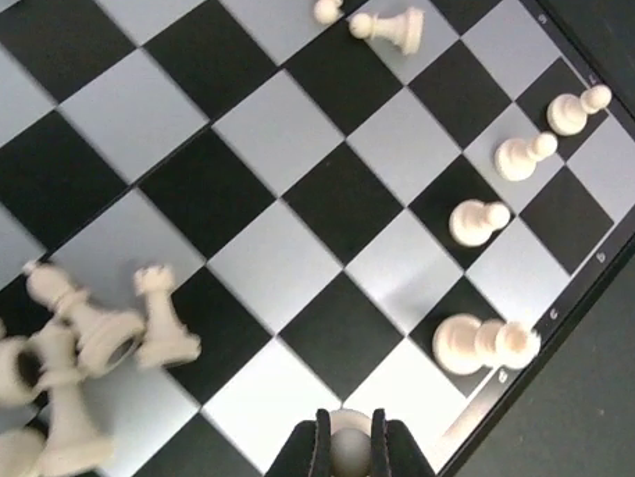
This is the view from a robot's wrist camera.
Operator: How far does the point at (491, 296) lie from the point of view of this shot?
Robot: approximately 19.2 cm
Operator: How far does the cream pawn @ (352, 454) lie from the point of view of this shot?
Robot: approximately 9.6 cm
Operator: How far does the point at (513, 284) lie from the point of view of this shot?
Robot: approximately 19.4 cm
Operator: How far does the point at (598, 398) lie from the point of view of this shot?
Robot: approximately 21.3 cm
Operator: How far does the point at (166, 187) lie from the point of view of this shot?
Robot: approximately 17.3 cm
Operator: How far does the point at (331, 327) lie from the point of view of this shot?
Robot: approximately 17.7 cm
